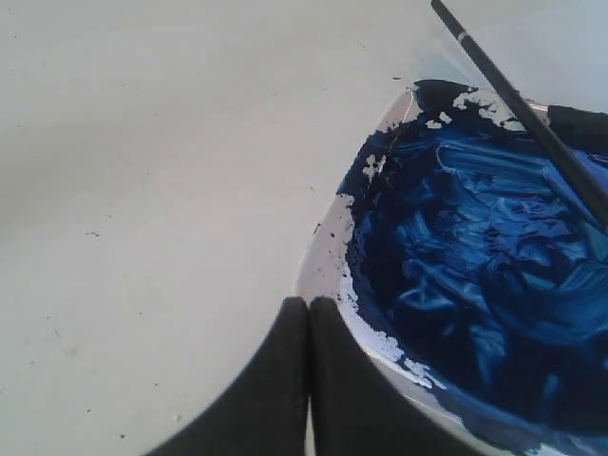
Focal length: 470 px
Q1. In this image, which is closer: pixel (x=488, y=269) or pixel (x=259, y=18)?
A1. Looks like pixel (x=488, y=269).

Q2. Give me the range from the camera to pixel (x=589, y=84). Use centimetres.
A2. Approximately 37 centimeters.

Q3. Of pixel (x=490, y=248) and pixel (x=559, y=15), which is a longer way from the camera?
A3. Pixel (x=559, y=15) is further.

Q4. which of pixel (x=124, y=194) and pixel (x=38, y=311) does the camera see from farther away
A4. That would be pixel (x=124, y=194).

